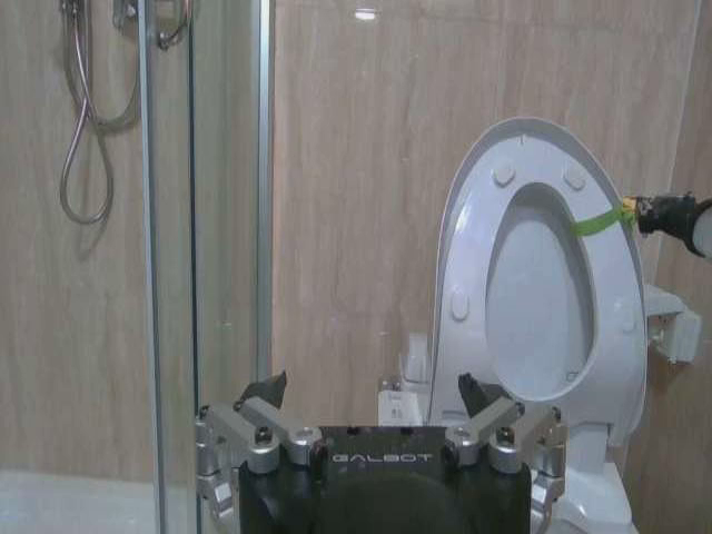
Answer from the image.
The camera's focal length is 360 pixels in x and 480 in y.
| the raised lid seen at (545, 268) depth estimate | 0.716 meters. |
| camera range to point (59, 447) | 1.057 meters. |
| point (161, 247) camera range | 0.616 meters. |
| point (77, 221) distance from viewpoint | 1.007 meters. |
